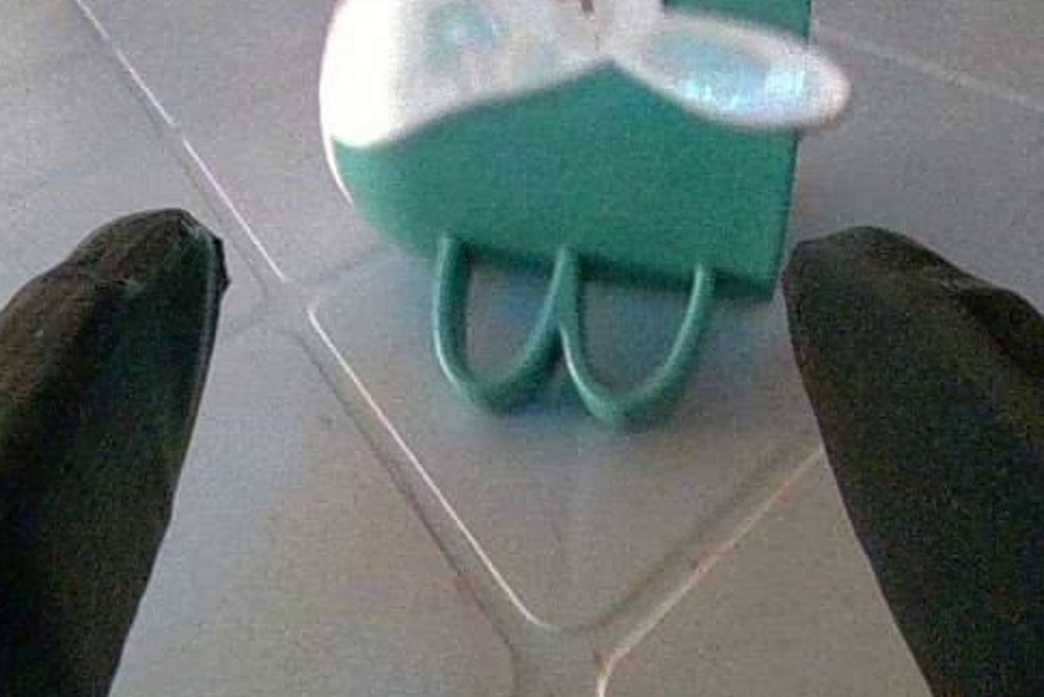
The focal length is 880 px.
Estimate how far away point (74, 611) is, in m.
0.067
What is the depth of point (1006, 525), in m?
0.064
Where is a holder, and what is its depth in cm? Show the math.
Position in the image: (577, 139)
Edge pixels: (338, 182), (794, 160)
Size in the image = √((794 - 338)² + (182 - 160)²) = 457 px
Real size ≈ 9.5 cm
Distance = focal length × real size / size in the image = 880 × 9.5 / 457 = 18.3 cm
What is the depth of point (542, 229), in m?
0.179
